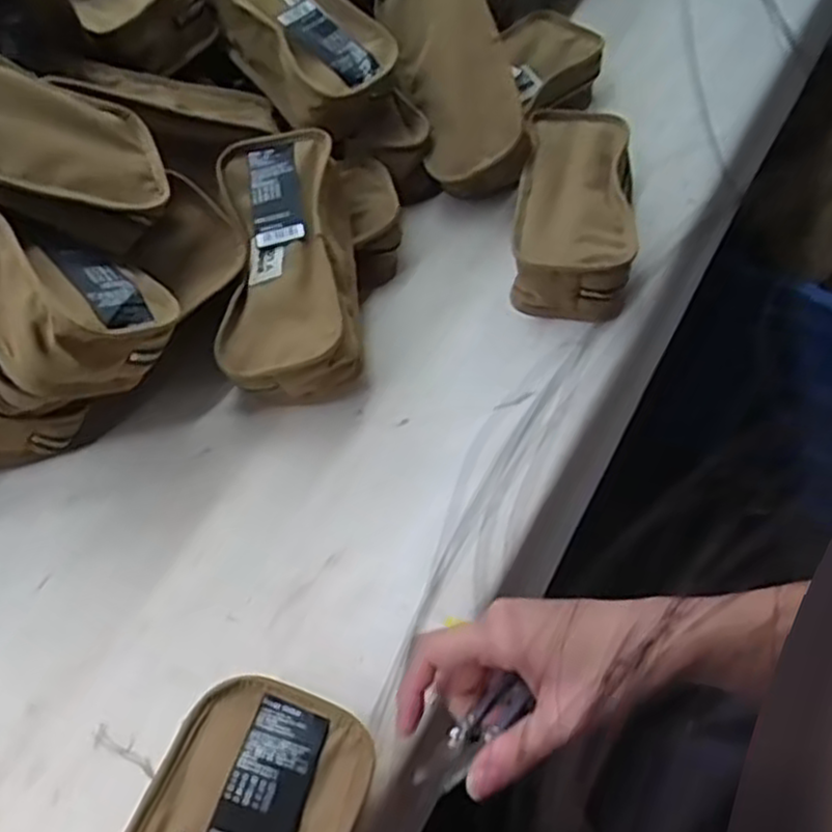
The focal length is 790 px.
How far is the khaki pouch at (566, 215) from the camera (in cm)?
61.8
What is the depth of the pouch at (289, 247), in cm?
55.2
